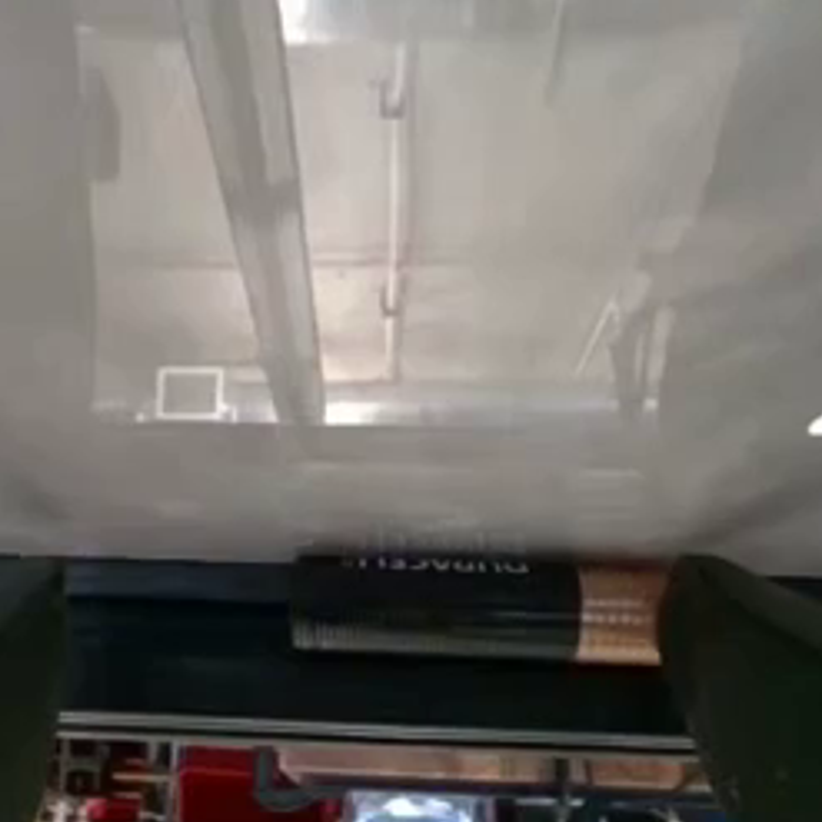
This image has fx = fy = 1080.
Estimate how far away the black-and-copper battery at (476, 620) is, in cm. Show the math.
Actual size: about 1.1 cm
Edges: (475, 658), (480, 558)
Size in the image = sqrt((480 - 475)^2 + (658 - 558)^2) = 100 px
Depth = focal length * actual size / size in the image = 1080 * 1.1 / 100 = 11.9 cm
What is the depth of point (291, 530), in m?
0.113
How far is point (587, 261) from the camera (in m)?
0.058
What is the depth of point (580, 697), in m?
0.122
